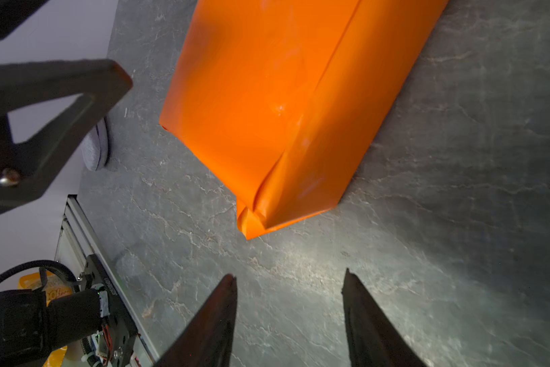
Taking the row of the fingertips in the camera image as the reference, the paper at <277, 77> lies above it.
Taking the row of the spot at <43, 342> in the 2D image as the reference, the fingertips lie above it.
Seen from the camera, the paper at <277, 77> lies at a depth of 10.9 cm.
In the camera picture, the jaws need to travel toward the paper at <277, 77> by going up.
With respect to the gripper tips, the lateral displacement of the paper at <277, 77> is 0.4 cm left.
